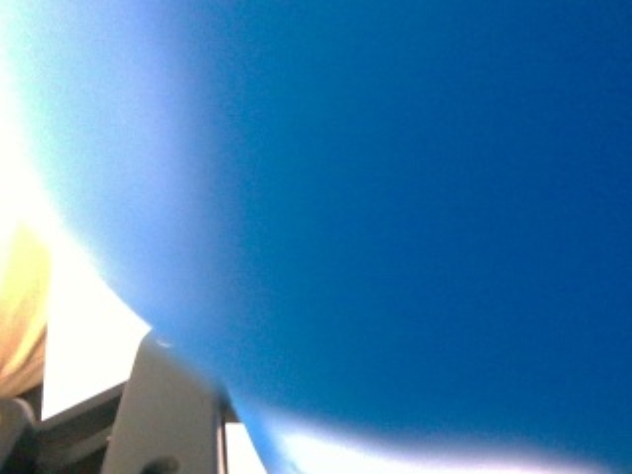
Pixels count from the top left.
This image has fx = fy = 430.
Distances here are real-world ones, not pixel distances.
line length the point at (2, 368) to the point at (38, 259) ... 9.2 cm
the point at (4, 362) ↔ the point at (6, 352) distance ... 0.8 cm
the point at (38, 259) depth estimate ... 39.3 cm
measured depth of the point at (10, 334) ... 37.5 cm
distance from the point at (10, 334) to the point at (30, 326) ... 1.4 cm
